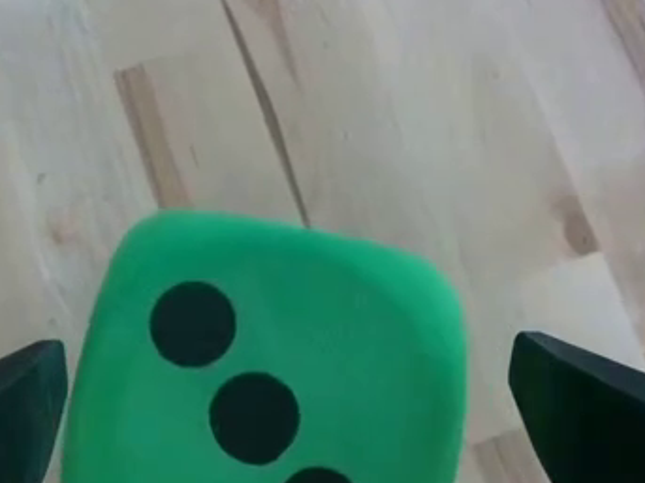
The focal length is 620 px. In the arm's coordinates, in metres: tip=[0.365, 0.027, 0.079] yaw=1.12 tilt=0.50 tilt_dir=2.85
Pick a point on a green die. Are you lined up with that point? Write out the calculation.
Green die: at (267, 414)
Going straight down, the gripper lands at: (303, 369)
Offset right in the picture ~ -0.007 m
Offset up in the picture ~ -0.009 m
Picture right, in the arm's axes = (cos(yaw), sin(yaw)) = (cos(1.12), sin(1.12)) = (0.436, 0.900)
Picture up, in the arm's axes = (-sin(yaw), cos(yaw)) = (-0.900, 0.436)
Move = offset right * picture right + offset up * picture up = -0.007 * (0.436, 0.900) + (-0.009) * (-0.900, 0.436) = (0.005, -0.010) m
Target = tip + move = (0.365, 0.027) + (0.005, -0.010) = (0.370, 0.017) m
Length of the move = sqrt(0.005**2 + (-0.010)**2) = 0.011 m
Lined up (within 0.02 m)? 0.011 < 0.02, so yes
